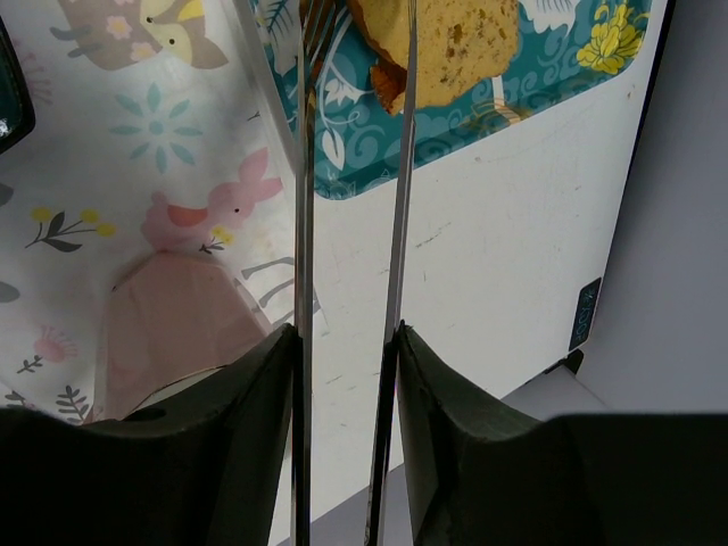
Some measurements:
Please report the distance between the lens and the surface at [181, 505].
Around 60 mm.
Where along the depth axis is the surface at [590, 226], counting from the camera?
Around 435 mm.
Determine the distance from the surface at [405, 373] to the surface at [25, 115].
Around 168 mm.
Could you estimate how far the surface at [25, 115] is from the camera?
Around 163 mm.
Tell me the distance between the camera and the surface at [418, 139].
Around 278 mm.
whats closer to the camera the surface at [405, 373] or the surface at [80, 182]
The surface at [405, 373].
